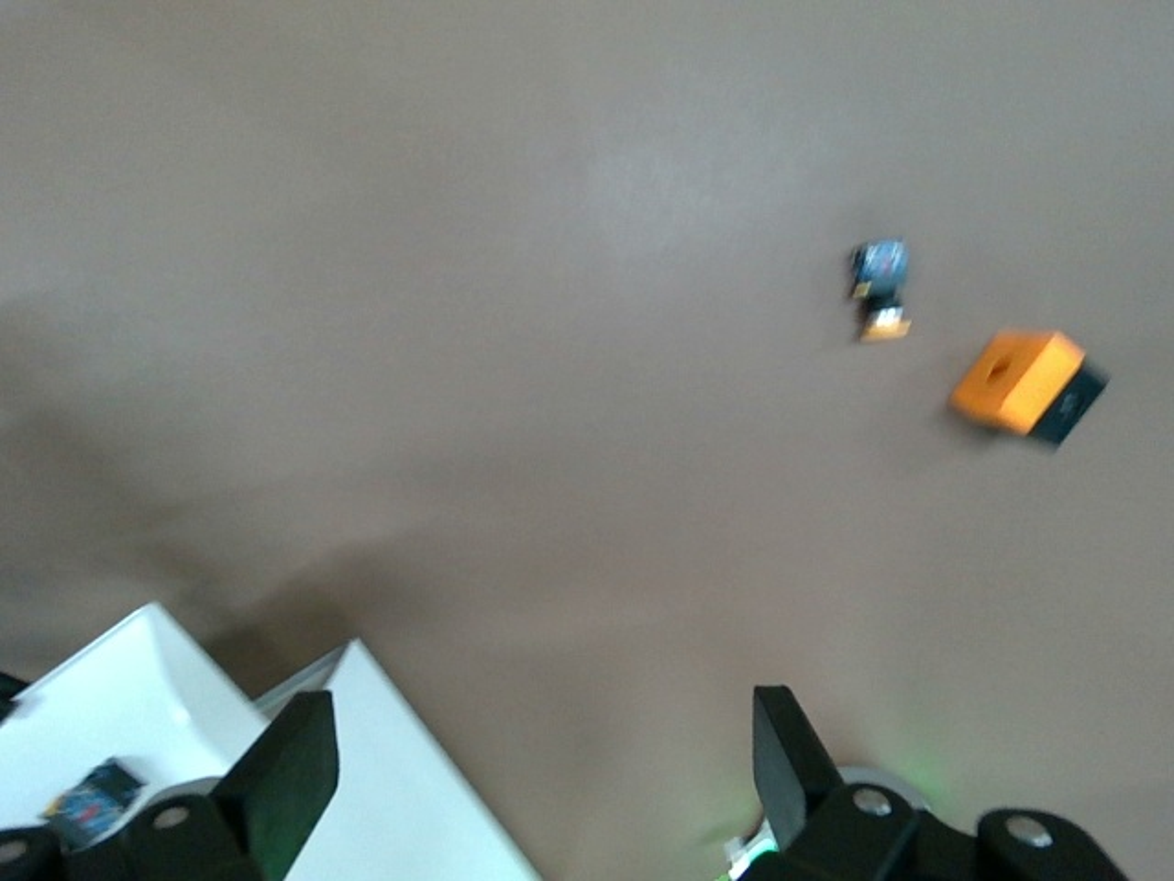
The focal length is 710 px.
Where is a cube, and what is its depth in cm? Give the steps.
Pixel: (1020, 380)
Edge pixels: (983, 352), (1075, 423)
Size in pixels = √((1075 − 983)² + (423 − 352)²) = 116 px
True size ≈ 9.3 cm
Depth = focal length × true size ÷ size in pixels = 710 × 9.3 ÷ 116 = 56.9 cm
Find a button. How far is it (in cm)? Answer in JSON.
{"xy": [883, 289], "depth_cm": 59.7}
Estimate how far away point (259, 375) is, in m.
0.600
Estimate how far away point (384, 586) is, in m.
0.641
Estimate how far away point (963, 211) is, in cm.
61.1
